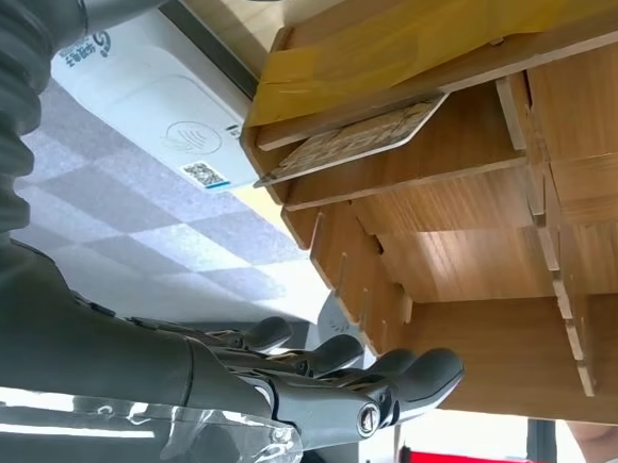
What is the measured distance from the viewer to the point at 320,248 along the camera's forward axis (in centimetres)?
20.5

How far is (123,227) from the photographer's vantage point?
7.637 ft

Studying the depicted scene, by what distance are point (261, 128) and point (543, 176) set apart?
0.103m

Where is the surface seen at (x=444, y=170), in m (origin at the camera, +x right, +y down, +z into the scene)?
(0.044, -0.020, 0.147)

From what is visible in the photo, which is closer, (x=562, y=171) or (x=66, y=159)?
(x=562, y=171)

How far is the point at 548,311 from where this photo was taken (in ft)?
0.707

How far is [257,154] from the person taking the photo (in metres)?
0.178

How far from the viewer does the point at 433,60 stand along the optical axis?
0.446 feet

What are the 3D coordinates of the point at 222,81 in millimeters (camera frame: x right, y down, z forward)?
(-38, -67, 210)

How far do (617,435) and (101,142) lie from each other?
170.6 cm

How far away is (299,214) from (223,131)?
6.8 centimetres

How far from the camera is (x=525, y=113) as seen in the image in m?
0.136

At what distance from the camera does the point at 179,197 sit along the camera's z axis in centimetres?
192.8

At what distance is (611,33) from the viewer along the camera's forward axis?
10.4 centimetres

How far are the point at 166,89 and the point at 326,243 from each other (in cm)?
10.1

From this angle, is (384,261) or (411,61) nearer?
(411,61)

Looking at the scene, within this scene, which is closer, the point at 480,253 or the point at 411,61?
the point at 411,61

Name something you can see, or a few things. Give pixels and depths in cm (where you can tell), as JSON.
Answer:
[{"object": "patterned card", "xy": [356, 141]}, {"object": "white reader", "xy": [153, 112], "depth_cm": 23.0}]
